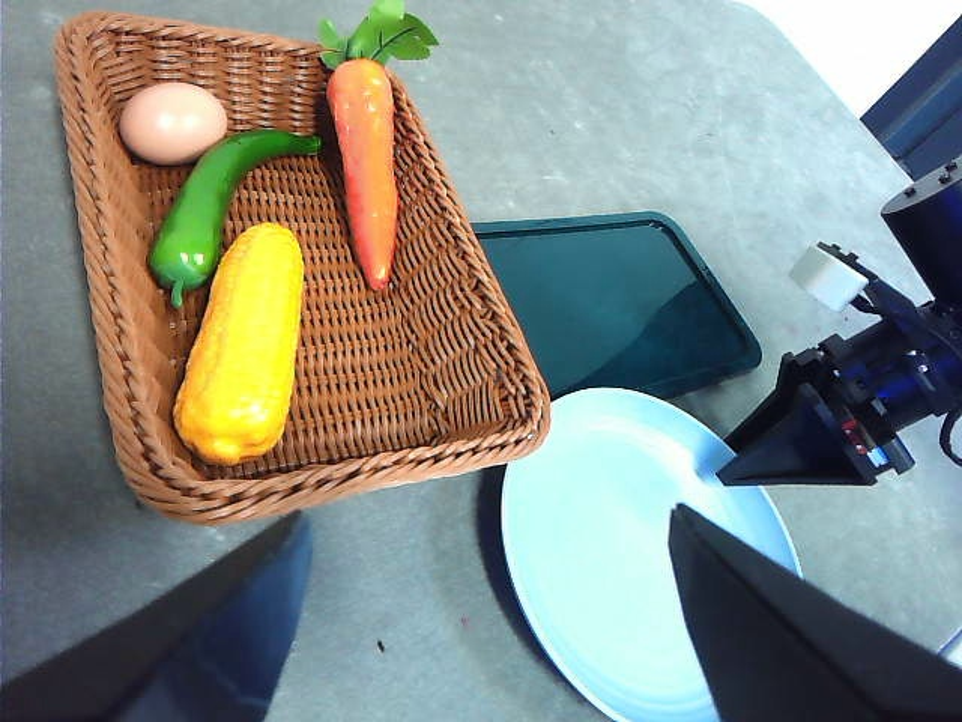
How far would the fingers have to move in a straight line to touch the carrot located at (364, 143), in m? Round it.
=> 0.34 m
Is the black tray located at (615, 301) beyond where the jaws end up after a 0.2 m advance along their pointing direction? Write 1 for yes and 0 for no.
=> 1
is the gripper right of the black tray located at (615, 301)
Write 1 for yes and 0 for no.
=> 0
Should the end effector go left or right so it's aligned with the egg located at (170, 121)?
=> left
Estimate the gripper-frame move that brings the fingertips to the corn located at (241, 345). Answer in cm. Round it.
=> 11 cm to the left, 3 cm down, 18 cm forward
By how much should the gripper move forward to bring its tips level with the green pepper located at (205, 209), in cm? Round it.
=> 26 cm
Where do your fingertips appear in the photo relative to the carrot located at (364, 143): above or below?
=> below
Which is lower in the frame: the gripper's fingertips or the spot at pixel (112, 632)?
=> the spot at pixel (112, 632)
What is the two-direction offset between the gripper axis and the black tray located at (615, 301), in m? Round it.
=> 0.09 m to the right, 0.07 m down
